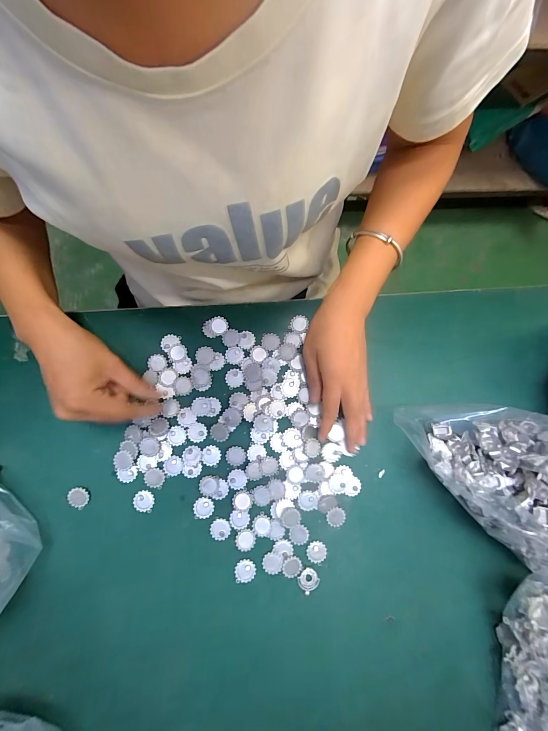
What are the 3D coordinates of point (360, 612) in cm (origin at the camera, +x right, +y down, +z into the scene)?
(8.9, 25.4, 30.9)

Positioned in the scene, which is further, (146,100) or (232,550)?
(232,550)

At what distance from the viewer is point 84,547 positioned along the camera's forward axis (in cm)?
30.8

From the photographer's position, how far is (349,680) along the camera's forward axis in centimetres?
29.2

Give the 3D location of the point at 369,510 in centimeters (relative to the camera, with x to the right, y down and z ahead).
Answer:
(10.3, 15.7, 32.4)

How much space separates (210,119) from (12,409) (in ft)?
1.18

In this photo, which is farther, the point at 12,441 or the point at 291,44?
the point at 12,441

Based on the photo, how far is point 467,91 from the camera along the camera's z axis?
225mm

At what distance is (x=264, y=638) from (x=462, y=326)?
40.4cm

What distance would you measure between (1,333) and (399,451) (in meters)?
0.48

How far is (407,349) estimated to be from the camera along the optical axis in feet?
1.18

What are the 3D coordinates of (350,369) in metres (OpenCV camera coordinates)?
(0.077, 0.004, 0.301)

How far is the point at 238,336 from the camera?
1.128ft

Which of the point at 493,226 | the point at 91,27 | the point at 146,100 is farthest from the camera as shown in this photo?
the point at 493,226

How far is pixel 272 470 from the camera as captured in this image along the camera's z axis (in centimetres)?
32.4

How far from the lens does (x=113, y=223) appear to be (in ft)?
0.64

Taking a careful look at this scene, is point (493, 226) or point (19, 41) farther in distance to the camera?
point (493, 226)

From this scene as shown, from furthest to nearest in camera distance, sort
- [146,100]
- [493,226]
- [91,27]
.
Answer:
[493,226] > [146,100] > [91,27]

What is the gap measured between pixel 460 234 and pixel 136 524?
1376 mm

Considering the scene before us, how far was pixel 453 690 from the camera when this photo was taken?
0.30 meters

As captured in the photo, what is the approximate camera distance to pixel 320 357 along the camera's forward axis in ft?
0.98

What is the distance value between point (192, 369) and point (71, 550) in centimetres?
21.9

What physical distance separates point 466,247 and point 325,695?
1.34 meters
